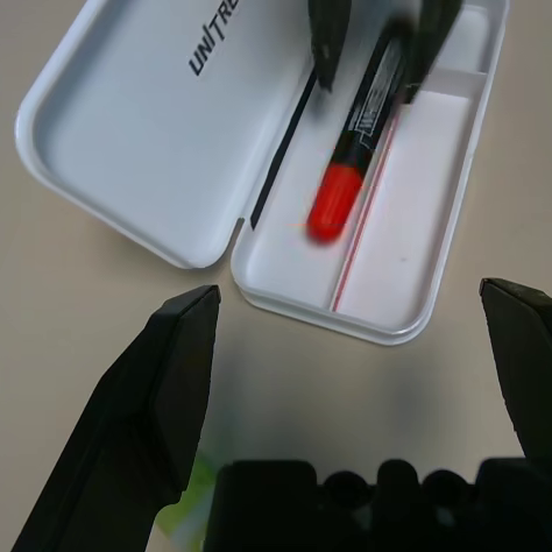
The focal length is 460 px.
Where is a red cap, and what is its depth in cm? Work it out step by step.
Location: (341, 183)
Edges: (318, 241), (348, 167)
Apparent size = √((348 - 318)² + (241 - 167)²) = 80 px
True size ≈ 3.5 cm
Distance = focal length · true size / apparent size = 460 · 3.5 / 80 = 20.1 cm
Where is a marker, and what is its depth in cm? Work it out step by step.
Location: (382, 84)
Edges: (345, 125), (379, 139)
Apparent size = √((379 - 345)² + (139 - 125)²) = 37 px
True size ≈ 1.7 cm
Distance = focal length · true size / apparent size = 460 · 1.7 / 37 = 21.1 cm
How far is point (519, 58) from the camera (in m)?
0.24
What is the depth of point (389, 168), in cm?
21.7
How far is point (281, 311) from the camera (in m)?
0.20
